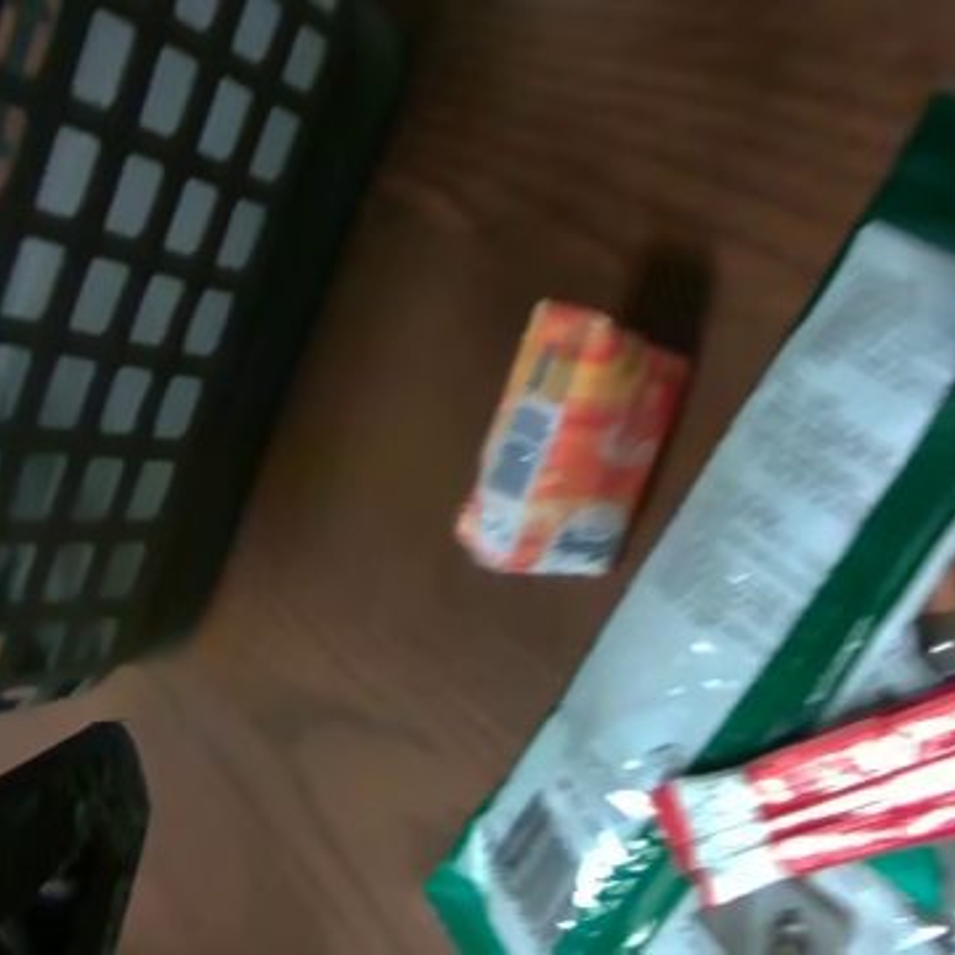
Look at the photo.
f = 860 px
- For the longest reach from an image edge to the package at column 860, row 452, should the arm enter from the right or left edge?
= left
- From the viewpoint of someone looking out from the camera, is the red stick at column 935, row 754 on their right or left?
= right
